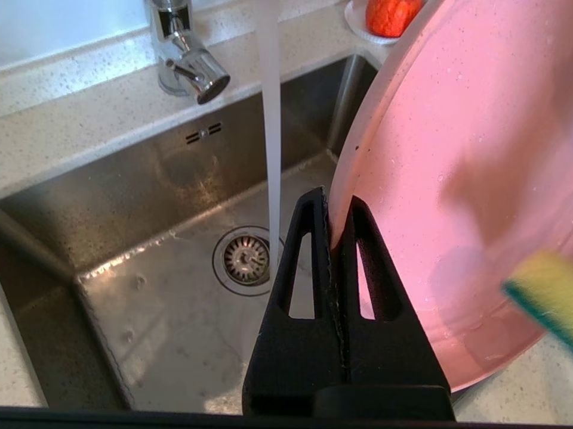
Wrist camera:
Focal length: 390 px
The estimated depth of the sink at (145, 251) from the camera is 62.8 cm.
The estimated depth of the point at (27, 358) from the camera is 31.7 cm.
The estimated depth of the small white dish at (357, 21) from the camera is 57.7 cm.
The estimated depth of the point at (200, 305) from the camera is 59.9 cm.
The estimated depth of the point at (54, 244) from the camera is 50.6 cm.
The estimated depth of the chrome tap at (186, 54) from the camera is 39.8 cm.
